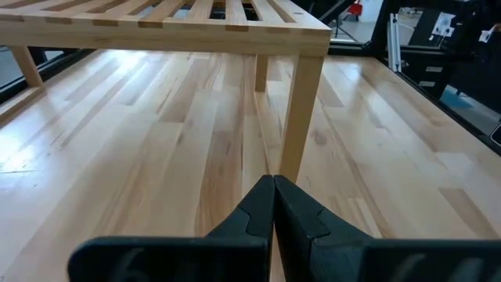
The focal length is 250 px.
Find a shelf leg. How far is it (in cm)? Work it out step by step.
Pixel: (301, 117)
Opposite edges: (286, 115), (310, 120)
Apparent span = sqrt((310 - 286)^2 + (120 - 115)^2) = 25 px
True span: about 2.0 cm
Distance from the camera = focal length * true span / apparent span = 250 * 2.0 / 25 = 20.0 cm
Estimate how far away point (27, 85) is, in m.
0.429
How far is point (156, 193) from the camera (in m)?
0.265
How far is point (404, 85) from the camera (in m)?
0.543
